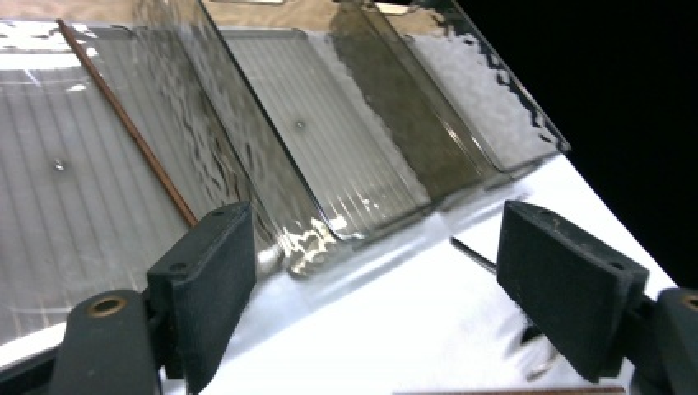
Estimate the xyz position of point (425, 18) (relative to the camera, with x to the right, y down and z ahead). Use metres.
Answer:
(0.105, -0.245, 0.486)

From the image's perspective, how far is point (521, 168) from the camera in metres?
0.323

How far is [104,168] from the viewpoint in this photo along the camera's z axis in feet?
0.760

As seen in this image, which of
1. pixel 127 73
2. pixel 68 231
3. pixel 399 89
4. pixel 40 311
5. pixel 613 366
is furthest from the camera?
pixel 399 89

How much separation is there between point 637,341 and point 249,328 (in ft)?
0.676

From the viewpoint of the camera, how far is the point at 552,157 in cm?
36.9

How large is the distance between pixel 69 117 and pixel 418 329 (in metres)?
0.292

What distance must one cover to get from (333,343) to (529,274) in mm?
185

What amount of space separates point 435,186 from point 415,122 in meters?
0.063

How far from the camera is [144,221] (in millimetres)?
225

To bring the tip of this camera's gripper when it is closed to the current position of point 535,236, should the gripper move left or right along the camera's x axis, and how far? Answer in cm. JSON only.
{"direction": "right", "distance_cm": 3.4}

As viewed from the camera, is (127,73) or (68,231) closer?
(68,231)

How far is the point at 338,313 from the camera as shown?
25.6 centimetres

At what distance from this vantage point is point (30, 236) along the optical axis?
197 millimetres

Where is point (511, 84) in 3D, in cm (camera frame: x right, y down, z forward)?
(19.0, -13.2, 41.6)

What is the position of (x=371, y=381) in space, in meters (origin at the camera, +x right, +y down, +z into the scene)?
(0.015, 0.124, 0.241)

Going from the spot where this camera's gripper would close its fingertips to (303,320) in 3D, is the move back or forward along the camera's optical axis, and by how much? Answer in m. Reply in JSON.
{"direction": "forward", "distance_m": 0.129}

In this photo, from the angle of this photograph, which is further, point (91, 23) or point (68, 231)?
point (91, 23)

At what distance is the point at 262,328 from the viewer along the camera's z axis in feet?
0.748

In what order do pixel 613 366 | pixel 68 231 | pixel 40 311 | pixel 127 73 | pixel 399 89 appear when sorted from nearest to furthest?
pixel 613 366
pixel 40 311
pixel 68 231
pixel 127 73
pixel 399 89

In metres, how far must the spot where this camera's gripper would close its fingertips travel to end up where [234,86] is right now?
0.157

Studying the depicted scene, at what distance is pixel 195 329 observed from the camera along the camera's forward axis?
0.218ft

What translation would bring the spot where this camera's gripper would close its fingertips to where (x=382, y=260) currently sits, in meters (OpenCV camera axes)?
(0.018, 0.045, 0.182)

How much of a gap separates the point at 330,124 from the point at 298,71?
7.1cm

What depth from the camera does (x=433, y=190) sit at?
1.126 ft

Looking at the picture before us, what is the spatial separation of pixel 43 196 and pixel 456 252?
0.315m

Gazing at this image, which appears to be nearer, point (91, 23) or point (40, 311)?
point (40, 311)
